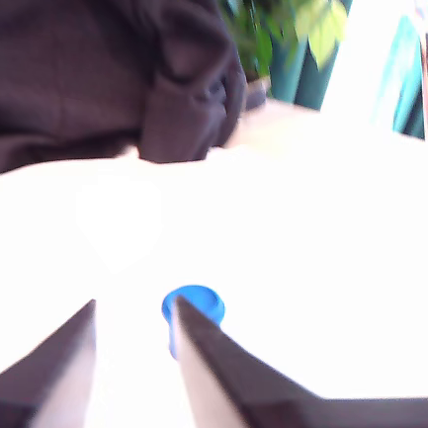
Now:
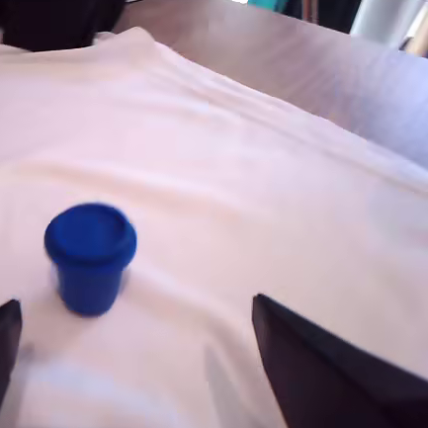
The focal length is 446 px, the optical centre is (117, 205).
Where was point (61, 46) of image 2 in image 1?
[181, 161]
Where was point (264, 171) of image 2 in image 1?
[348, 272]
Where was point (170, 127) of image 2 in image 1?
[267, 229]
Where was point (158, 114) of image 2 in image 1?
[257, 217]
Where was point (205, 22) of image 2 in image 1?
[309, 138]
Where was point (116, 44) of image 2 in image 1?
[226, 159]
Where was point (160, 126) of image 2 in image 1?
[258, 227]
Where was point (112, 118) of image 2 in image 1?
[218, 219]
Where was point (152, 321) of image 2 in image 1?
hidden
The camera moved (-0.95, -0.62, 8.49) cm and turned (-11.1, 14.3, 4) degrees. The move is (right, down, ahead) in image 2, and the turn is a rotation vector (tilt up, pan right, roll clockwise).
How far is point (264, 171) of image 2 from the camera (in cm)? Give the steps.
Same point in image 1: (348, 272)
Lens distortion: small
With the camera's turn undone = (348, 272) rotated by (11.1, -14.3, -4) degrees = (220, 172)
Shift in x = 220 - 264 = -44 px
Pixels from centre = 220 - 117 = 103 px
Depth = (focal length * move right - pixels from centre * move ahead) / shift = (446 * (-0.95) - 103 * 8.49) / (-44) = (-423.7 - 874.47) / (-44) = -1298.17 / (-44) = 29.5 cm
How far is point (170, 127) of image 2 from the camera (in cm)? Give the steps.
Same point in image 1: (267, 229)
Lens distortion: small
With the camera's turn undone = (267, 229) rotated by (11.1, -14.3, -4) degrees = (149, 136)
Shift in x = 149 - 170 = -21 px
Pixels from centre = 149 - 117 = 32 px
Depth = (focal length * move right - pixels from centre * move ahead) / shift = (446 * (-0.95) - 32 * 8.49) / (-21) = (-423.7 - 271.68) / (-21) = -695.38 / (-21) = 33.1 cm
